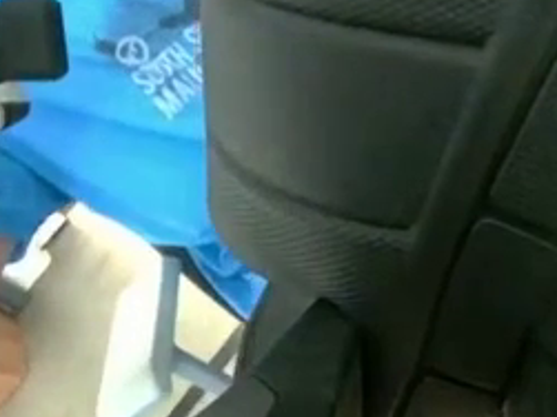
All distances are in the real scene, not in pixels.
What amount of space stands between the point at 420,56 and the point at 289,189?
0.083 feet

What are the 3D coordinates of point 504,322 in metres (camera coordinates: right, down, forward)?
(0.029, 0.015, 0.089)

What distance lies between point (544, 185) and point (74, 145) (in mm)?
749

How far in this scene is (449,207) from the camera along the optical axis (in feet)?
0.269

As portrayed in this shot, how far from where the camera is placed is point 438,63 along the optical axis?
0.245ft

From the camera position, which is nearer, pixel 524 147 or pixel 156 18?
pixel 524 147

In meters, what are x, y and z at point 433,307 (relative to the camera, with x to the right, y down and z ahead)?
(0.020, 0.012, 0.089)

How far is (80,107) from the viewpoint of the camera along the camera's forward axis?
769mm

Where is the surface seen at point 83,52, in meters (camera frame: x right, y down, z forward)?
(-0.195, -0.159, 0.758)

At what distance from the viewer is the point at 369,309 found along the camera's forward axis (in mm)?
92

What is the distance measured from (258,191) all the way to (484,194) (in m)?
0.030

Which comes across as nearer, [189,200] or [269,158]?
[269,158]

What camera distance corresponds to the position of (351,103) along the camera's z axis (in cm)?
8.1

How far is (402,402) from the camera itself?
0.098 m

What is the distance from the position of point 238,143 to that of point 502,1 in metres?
0.039

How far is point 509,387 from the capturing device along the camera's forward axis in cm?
9.2

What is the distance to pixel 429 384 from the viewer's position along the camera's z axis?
0.314 ft

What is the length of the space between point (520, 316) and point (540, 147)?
23mm

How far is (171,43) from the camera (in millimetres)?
749

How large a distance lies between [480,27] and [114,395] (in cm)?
76.5
